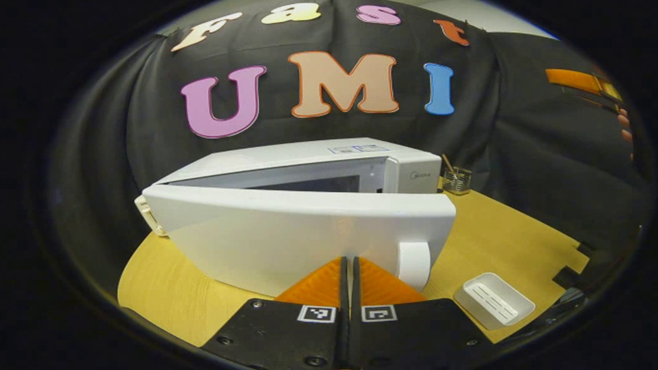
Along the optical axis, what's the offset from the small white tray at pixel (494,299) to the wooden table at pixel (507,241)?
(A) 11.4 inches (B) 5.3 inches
B
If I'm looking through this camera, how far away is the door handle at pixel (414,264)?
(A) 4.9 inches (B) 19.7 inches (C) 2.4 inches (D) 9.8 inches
A
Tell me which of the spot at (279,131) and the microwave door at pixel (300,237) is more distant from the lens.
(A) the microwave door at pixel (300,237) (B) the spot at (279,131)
B
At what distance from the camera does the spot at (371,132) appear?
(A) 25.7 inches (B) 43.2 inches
A
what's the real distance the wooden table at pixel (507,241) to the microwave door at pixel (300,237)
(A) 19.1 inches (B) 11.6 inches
A
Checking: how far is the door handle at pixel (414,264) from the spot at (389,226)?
1.5 inches
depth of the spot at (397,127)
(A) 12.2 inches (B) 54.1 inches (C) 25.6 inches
C
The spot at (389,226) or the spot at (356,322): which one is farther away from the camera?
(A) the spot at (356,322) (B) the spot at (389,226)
B
